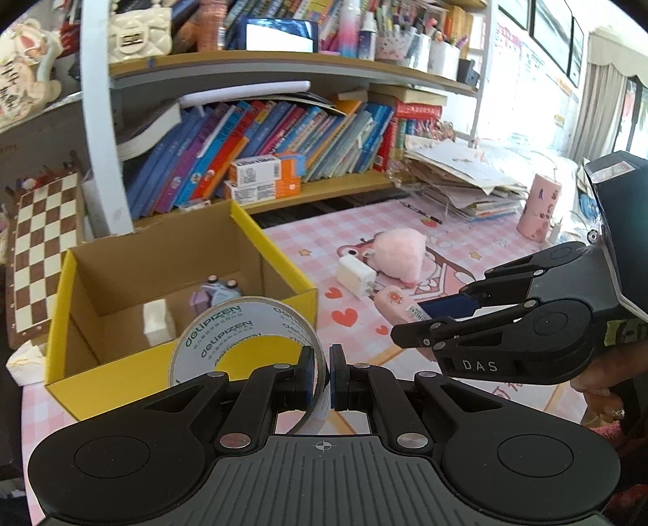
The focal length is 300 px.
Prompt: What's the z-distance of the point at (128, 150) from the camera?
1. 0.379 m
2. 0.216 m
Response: 1. 0.379 m

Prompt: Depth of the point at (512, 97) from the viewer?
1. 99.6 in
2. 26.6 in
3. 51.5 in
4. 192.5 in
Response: 3. 51.5 in

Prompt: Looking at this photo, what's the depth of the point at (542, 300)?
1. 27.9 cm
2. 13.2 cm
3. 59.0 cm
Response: 2. 13.2 cm

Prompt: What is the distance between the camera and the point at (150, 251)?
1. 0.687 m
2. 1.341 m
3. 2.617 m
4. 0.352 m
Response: 4. 0.352 m

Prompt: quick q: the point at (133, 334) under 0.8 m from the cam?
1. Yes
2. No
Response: 1. Yes

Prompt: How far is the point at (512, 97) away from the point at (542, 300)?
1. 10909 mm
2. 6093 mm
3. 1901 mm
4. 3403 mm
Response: 3. 1901 mm

